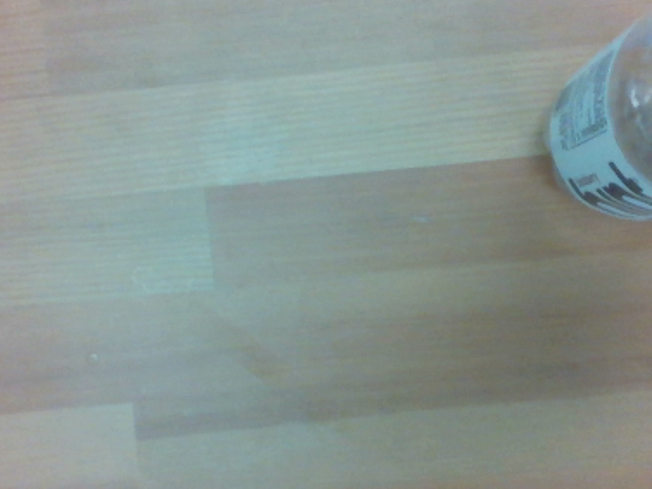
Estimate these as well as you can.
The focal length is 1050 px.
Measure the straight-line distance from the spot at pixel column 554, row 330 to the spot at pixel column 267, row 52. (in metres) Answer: 0.166
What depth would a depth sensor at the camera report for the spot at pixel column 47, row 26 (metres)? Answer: 0.439
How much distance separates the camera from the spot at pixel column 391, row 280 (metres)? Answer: 0.435
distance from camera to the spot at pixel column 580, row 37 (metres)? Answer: 0.438
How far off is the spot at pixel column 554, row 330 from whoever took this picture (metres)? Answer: 0.434
